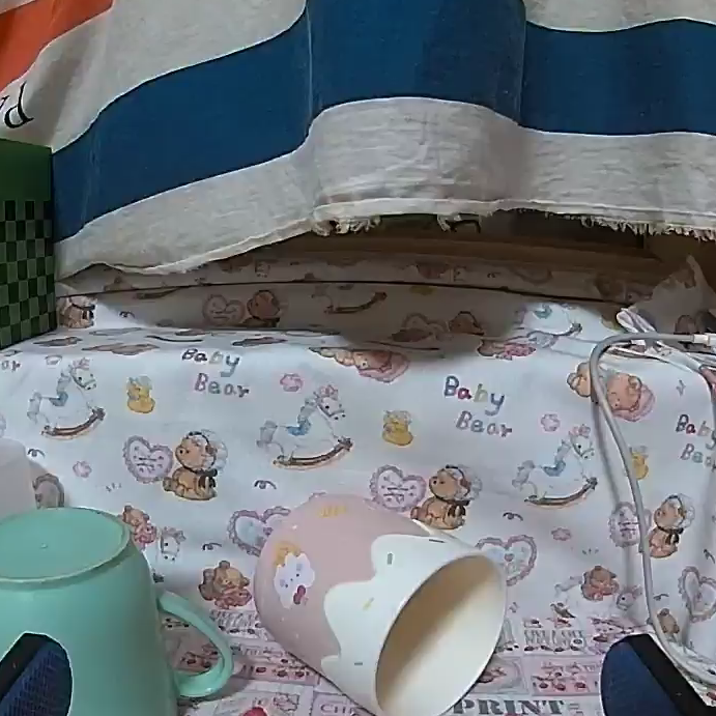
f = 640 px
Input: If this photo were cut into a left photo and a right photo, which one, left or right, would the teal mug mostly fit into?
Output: Left.
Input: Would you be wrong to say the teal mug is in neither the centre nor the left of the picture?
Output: Yes.
